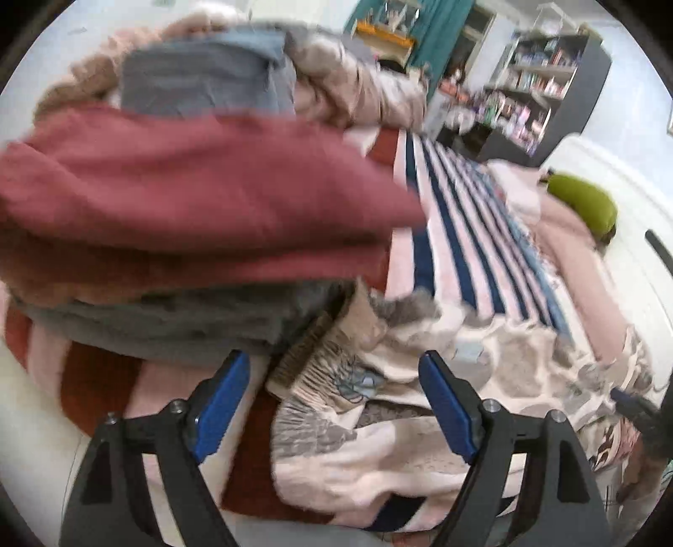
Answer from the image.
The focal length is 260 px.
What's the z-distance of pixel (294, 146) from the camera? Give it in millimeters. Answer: Pixel (294, 146) has a depth from the camera of 96 mm.
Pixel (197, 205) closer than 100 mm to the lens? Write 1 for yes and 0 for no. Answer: 1
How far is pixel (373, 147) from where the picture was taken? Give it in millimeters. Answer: The estimated depth of pixel (373, 147) from the camera is 617 mm.
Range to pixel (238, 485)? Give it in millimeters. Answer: From the look of it, pixel (238, 485) is 107 mm from the camera.
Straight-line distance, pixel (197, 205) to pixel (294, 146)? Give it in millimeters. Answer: Between pixel (197, 205) and pixel (294, 146), the distance is 46 mm.
